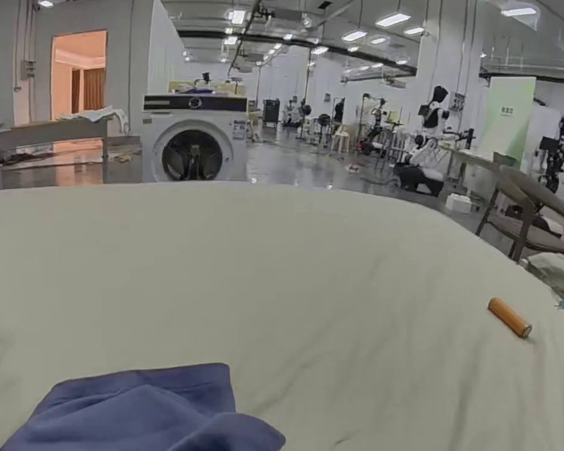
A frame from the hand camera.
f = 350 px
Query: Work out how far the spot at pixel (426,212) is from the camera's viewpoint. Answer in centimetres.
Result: The spot at pixel (426,212) sits about 95.5 centimeters away.
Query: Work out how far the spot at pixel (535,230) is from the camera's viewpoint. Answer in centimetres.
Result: The spot at pixel (535,230) sits about 181.1 centimeters away.
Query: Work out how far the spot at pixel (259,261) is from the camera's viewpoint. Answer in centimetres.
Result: The spot at pixel (259,261) sits about 46.7 centimeters away.
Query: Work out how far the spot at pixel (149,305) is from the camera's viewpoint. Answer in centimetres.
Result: The spot at pixel (149,305) sits about 33.5 centimeters away.
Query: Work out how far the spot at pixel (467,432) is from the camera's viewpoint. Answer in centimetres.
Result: The spot at pixel (467,432) sits about 21.7 centimeters away.
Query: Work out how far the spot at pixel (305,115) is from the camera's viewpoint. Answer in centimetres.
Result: The spot at pixel (305,115) sits about 759.2 centimeters away.
